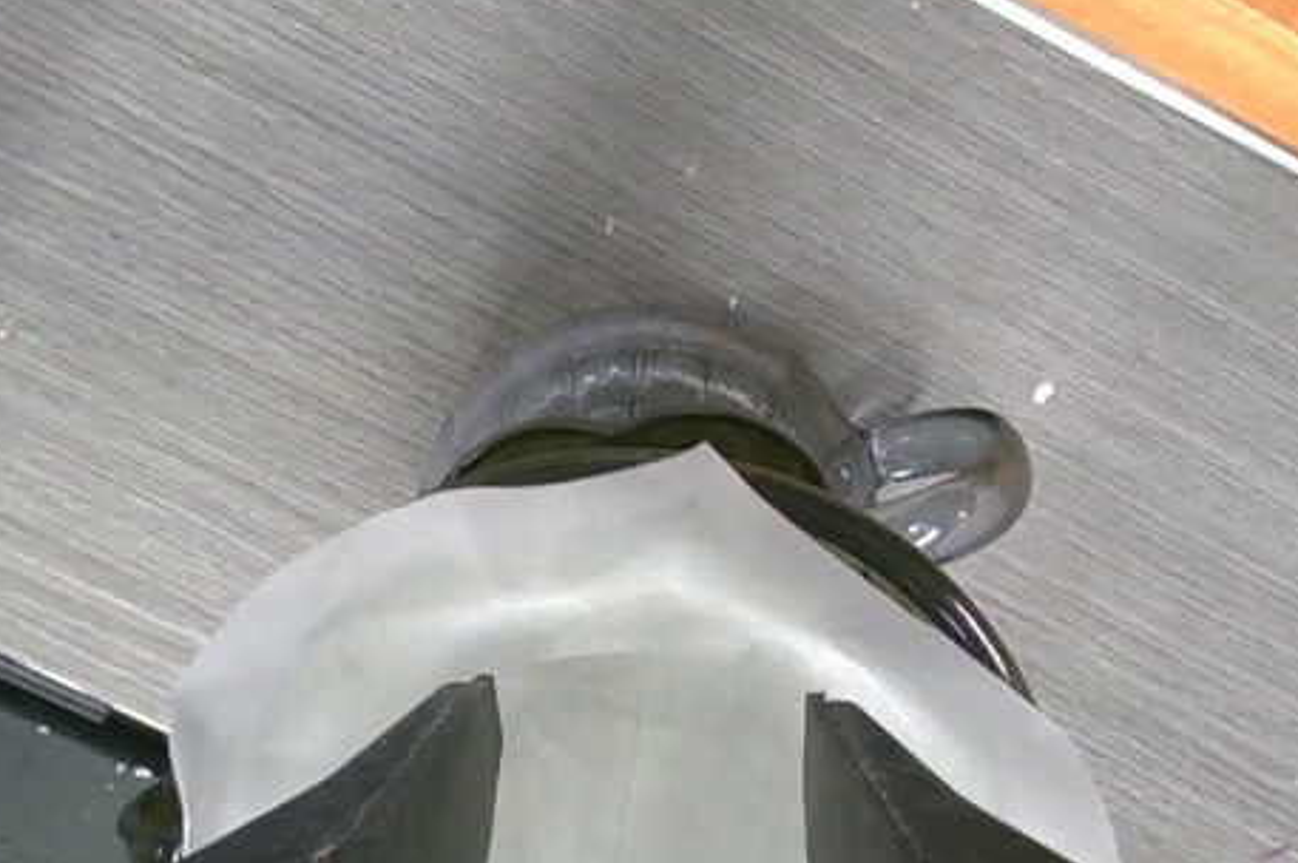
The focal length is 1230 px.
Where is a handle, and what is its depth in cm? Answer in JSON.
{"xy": [955, 447], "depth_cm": 27.4}
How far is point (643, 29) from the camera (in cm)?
28.1
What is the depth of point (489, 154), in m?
0.289
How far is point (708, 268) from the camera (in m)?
0.297
